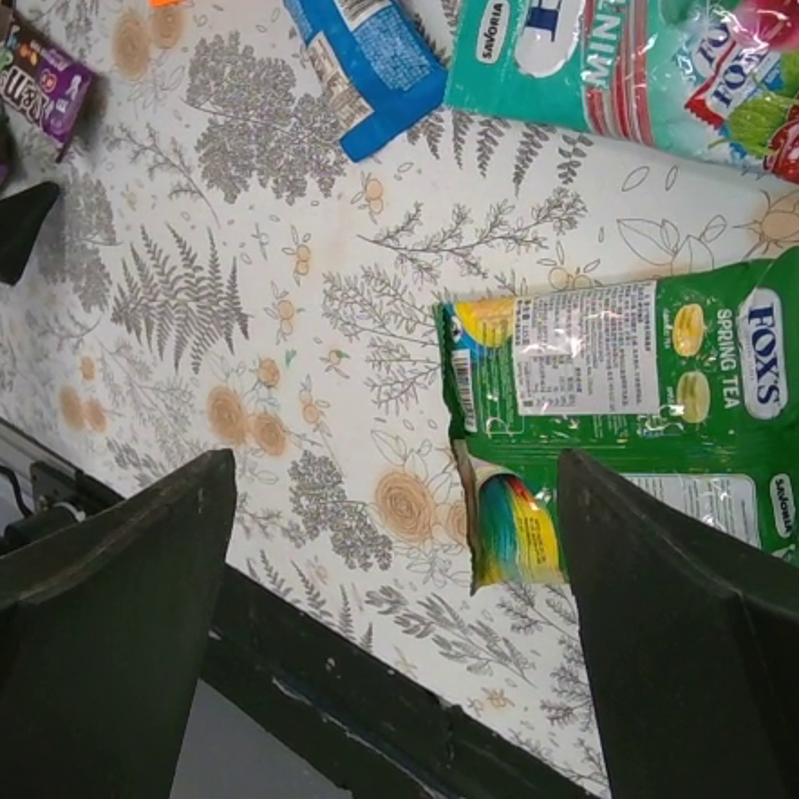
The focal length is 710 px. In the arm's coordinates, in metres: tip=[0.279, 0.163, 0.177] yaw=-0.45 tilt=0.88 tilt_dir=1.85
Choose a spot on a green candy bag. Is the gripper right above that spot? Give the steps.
Green candy bag: pixel (702, 384)
Going straight down, the gripper lands at: (645, 347)
Gap right in the picture ≈ 0.021 m
Gap up in the picture ≈ -0.010 m
Picture right, in the arm's axes = (cos(yaw), sin(yaw)) = (cos(-0.45), sin(-0.45)) = (0.900, -0.435)
Picture up, in the arm's axes = (-sin(yaw), cos(yaw)) = (0.435, 0.900)
Move = gap right · picture right + gap up · picture up = 0.021 · (0.900, -0.435) + (-0.010) · (0.435, 0.900) = (0.015, -0.018) m
Goal = tip + move = (0.279, 0.163) + (0.015, -0.018) = (0.294, 0.145) m
Length of the move = √(0.015² + (-0.018)²) = 0.023 m
Lined up (within 0.02 m)? 0.023 ≥ 0.02, so no
